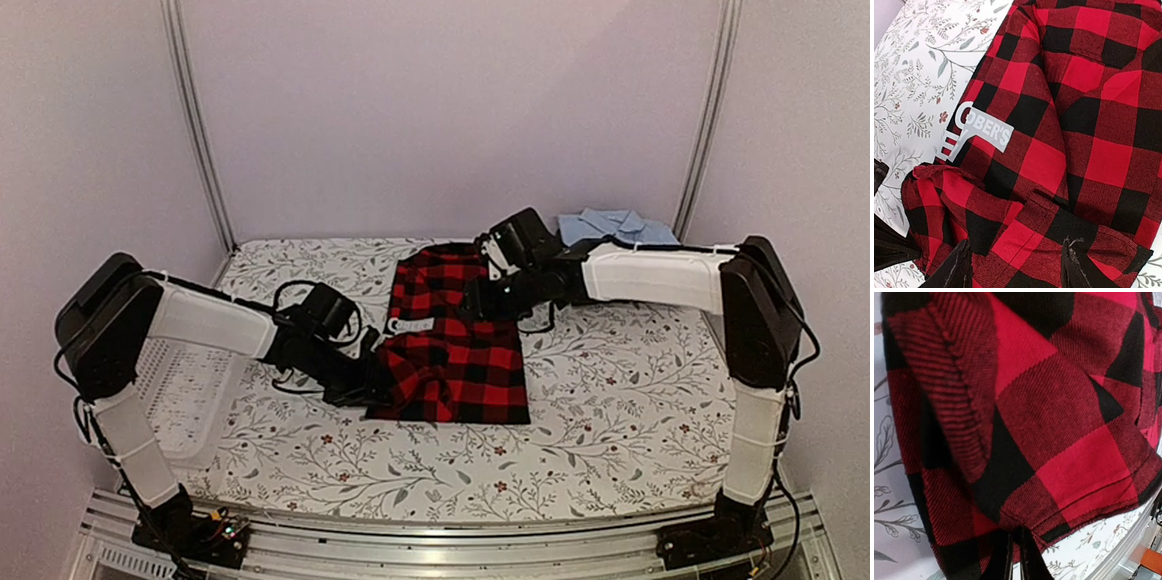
(1) Along the approach direction, how far is the white printed label at column 979, row 133 past the fingertips (mm)? Leave out the unit.
Solution: 152
(2) Lateral offset, tool tip to the white printed label at column 979, row 133 (mm)?
Solution: left 38
